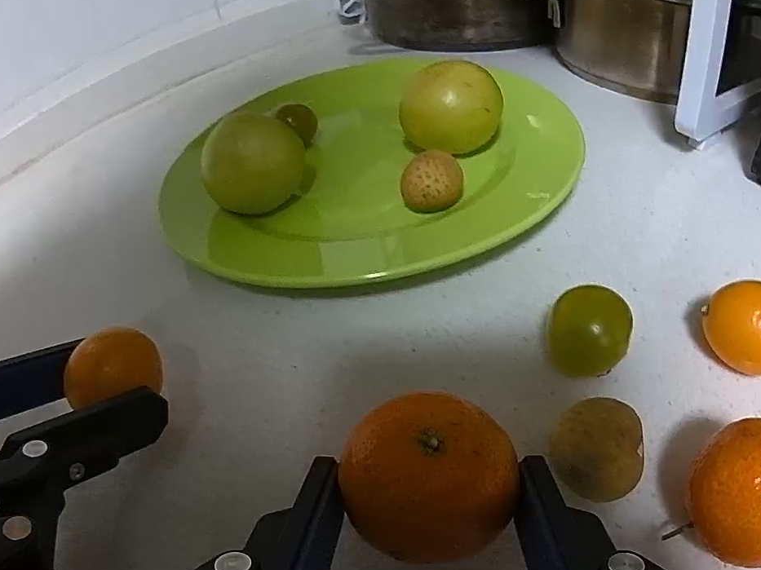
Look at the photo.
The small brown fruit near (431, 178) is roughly 26 mm across.
